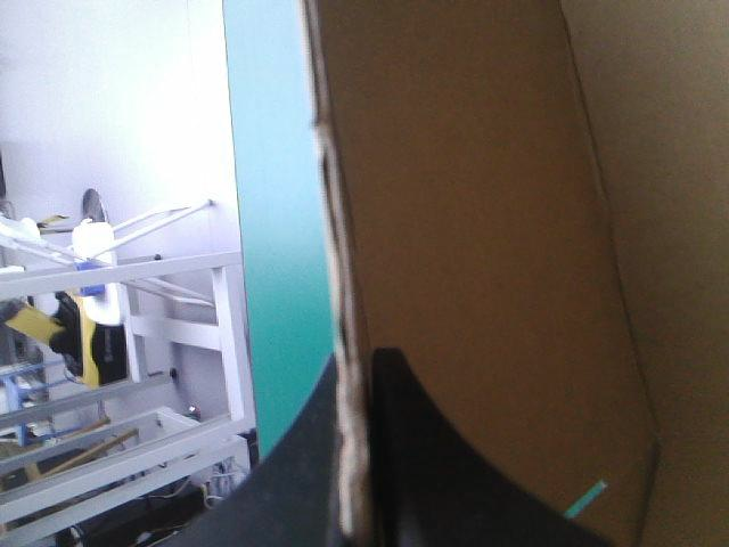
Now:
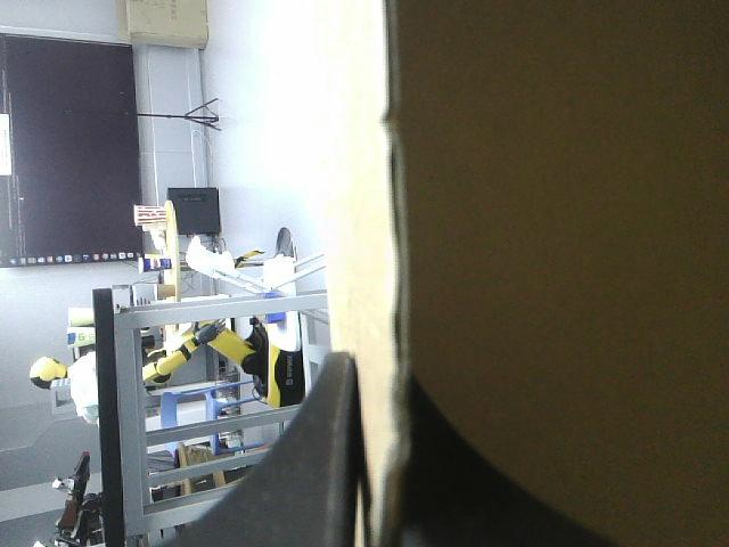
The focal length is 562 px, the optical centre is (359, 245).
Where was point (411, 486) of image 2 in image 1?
on the gripper
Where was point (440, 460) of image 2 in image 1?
on the gripper
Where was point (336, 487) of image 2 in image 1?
on the gripper
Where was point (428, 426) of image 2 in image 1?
on the gripper
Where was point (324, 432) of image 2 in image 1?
on the gripper
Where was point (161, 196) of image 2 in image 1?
out of view
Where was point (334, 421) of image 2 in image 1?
on the gripper
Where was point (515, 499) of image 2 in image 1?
on the gripper
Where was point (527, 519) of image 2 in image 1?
on the gripper
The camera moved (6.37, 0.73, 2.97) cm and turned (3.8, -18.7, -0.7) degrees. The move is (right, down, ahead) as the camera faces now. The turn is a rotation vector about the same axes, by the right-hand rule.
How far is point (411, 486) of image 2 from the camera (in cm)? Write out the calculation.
Same point in image 1: it moves with the camera, so can't triangulate
Estimated depth ~ 7.0 cm
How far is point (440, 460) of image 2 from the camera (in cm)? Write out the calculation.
Same point in image 1: it moves with the camera, so can't triangulate
Estimated depth ~ 7.6 cm
